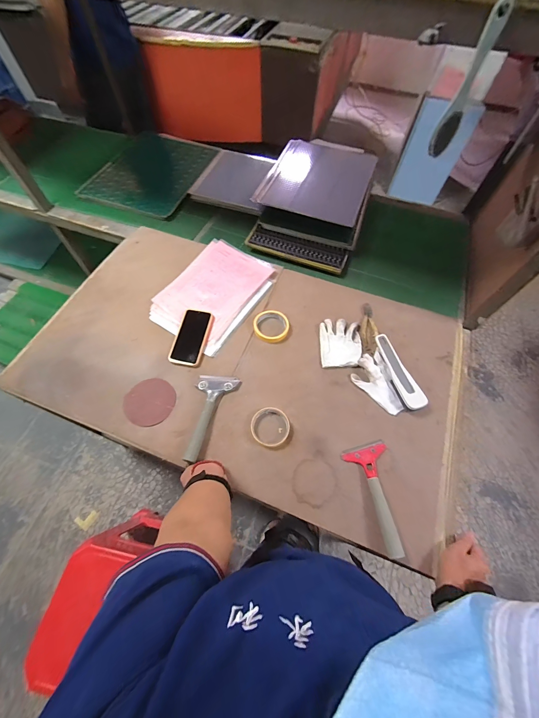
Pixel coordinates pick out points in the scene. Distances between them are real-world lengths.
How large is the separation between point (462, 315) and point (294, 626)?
3.100ft

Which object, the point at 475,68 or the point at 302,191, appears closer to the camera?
the point at 475,68

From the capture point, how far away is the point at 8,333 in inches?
60.99

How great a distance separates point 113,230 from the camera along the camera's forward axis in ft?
3.361

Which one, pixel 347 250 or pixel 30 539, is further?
pixel 30 539

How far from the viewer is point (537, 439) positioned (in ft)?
4.571

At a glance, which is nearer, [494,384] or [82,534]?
[82,534]

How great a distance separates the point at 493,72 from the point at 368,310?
6.725ft

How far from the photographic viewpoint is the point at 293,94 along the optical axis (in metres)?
1.755

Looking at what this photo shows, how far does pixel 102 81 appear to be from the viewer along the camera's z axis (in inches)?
61.47

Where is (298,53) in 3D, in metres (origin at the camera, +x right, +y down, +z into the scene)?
(0.167, -1.760, 1.608)

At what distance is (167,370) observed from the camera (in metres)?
0.703

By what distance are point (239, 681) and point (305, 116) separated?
2.443 metres

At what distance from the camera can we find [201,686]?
0.142m

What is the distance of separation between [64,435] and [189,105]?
2.176m

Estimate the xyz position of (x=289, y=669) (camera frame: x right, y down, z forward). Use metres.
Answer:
(0.011, 0.181, 0.163)

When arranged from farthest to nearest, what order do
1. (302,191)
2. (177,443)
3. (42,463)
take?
(42,463) > (302,191) > (177,443)

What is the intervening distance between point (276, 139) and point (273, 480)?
2259 millimetres

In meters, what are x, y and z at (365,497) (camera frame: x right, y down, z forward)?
(0.200, 0.290, 0.584)

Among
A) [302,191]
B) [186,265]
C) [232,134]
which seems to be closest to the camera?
[186,265]

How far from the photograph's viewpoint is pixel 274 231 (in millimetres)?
975

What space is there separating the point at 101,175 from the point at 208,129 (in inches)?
47.83

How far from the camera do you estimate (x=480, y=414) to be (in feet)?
4.784
